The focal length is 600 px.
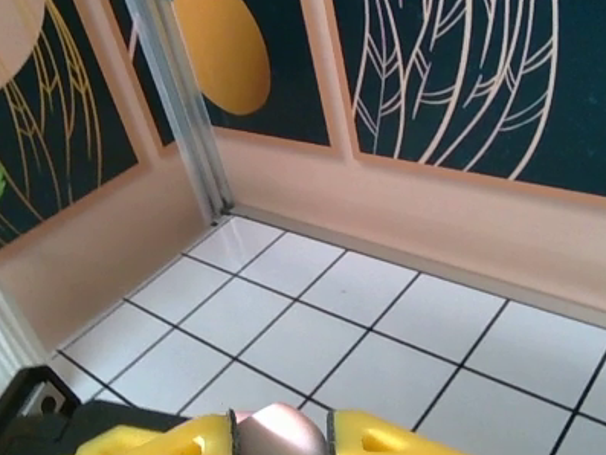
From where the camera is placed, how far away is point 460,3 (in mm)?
515

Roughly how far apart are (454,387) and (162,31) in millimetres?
556

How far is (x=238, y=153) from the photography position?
84.3 centimetres

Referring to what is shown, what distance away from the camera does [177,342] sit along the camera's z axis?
65.8 cm

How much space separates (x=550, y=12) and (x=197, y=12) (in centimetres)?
42.6

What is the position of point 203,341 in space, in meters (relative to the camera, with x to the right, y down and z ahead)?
(-0.109, 0.124, 0.653)

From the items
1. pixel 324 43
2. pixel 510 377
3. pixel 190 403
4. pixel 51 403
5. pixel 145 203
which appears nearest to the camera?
pixel 51 403

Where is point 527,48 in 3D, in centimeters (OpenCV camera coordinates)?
(18.2, -14.6, 49.9)

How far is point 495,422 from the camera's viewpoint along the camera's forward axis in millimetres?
499

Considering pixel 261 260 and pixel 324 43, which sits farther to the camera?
pixel 261 260

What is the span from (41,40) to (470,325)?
1.854 feet

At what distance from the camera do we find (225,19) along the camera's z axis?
2.335 ft

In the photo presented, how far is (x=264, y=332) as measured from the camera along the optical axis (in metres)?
0.643

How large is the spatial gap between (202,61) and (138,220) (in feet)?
0.769

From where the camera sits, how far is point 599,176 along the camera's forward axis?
52.1cm

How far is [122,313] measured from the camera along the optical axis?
0.724 m

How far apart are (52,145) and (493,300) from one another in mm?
534

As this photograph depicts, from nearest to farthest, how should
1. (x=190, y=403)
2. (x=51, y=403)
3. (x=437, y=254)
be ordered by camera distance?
(x=51, y=403) → (x=190, y=403) → (x=437, y=254)

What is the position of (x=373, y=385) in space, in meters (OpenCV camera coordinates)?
(0.064, 0.144, 0.555)

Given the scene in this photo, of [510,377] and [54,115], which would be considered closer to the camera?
[510,377]

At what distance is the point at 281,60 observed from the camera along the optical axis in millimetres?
690

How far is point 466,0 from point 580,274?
27.7 centimetres

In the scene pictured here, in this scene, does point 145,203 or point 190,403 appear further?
point 145,203
